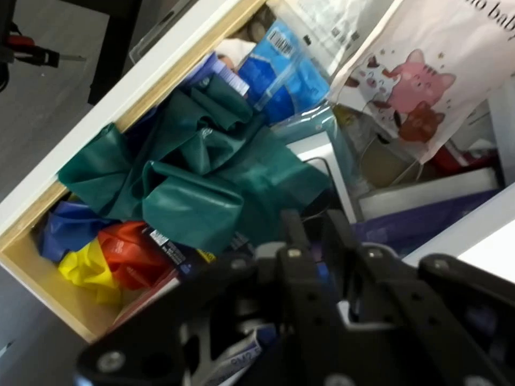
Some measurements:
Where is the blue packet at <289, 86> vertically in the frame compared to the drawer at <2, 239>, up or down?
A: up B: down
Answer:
A
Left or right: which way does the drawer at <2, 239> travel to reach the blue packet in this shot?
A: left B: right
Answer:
B
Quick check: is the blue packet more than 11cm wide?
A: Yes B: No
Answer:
B
